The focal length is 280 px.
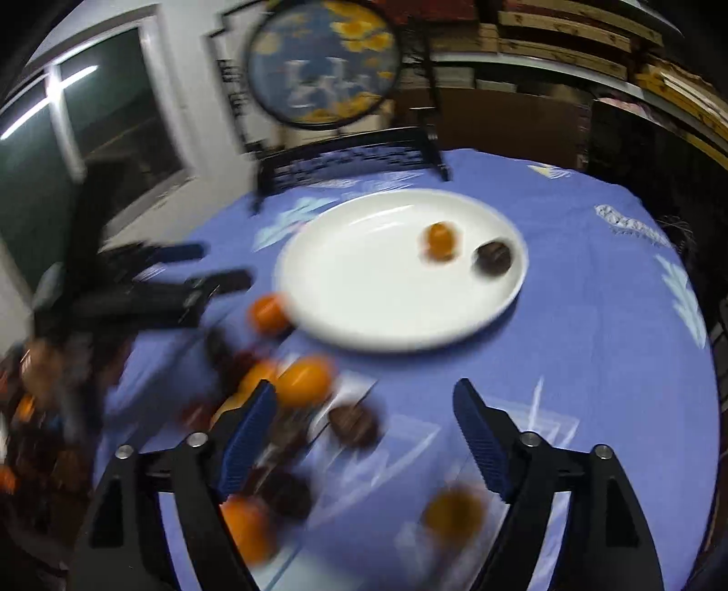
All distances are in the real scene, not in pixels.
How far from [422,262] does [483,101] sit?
1.032 metres

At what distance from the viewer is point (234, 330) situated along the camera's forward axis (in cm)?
28.1

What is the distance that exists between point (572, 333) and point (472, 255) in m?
0.136

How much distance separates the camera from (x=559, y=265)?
0.257m

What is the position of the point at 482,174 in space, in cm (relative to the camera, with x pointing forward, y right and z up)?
(45.9, 22.4, 25.9)

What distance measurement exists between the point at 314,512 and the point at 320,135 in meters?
1.532

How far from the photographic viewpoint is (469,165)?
19.52 inches

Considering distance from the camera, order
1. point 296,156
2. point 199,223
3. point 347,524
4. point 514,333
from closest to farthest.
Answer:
point 347,524
point 514,333
point 296,156
point 199,223

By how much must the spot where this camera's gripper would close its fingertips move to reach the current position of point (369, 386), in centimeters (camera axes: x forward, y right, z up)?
(8.2, 0.2, -2.3)

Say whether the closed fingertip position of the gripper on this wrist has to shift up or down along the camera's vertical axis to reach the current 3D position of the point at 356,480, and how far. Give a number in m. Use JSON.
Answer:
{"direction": "down", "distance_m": 0.077}

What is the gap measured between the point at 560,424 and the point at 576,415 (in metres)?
0.016

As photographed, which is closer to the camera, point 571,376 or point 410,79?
point 571,376

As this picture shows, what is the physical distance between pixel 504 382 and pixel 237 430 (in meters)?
0.184

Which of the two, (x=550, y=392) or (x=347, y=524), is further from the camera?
(x=550, y=392)

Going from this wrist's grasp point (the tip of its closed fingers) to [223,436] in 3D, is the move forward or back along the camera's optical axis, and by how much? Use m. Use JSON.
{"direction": "back", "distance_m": 0.055}

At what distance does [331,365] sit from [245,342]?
0.100 meters

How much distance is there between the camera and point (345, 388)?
8.39 inches

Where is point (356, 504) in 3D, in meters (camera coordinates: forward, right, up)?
(0.148, -0.006, -0.126)

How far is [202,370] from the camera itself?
0.810 ft

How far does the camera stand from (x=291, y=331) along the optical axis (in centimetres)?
26.4

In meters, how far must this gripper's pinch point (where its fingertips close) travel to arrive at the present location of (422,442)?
0.078

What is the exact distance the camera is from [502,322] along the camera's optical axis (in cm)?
22.7

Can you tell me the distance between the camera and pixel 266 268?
0.348 m

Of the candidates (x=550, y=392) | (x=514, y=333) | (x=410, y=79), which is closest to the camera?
(x=550, y=392)

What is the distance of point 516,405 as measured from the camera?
17.4 cm

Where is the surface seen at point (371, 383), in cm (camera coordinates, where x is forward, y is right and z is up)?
(21.2, 0.4, -5.8)

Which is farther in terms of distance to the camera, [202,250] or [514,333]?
[202,250]
